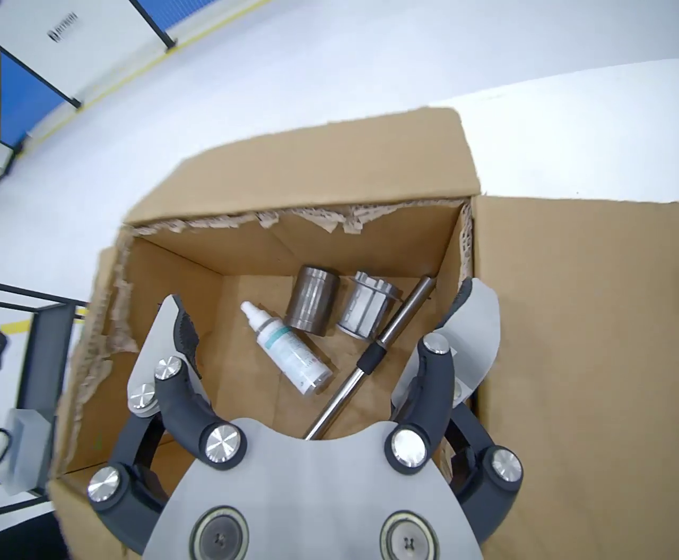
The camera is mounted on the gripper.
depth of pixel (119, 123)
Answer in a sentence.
The estimated depth of pixel (119, 123) from the camera is 204.8 cm.
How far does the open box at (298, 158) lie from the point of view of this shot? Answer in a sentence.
The open box at (298, 158) appears at a camera distance of 20.3 cm.
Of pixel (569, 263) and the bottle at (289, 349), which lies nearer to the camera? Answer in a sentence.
Measured from the camera, the closer of pixel (569, 263) and the bottle at (289, 349) is pixel (569, 263).
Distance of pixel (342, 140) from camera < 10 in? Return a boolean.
true
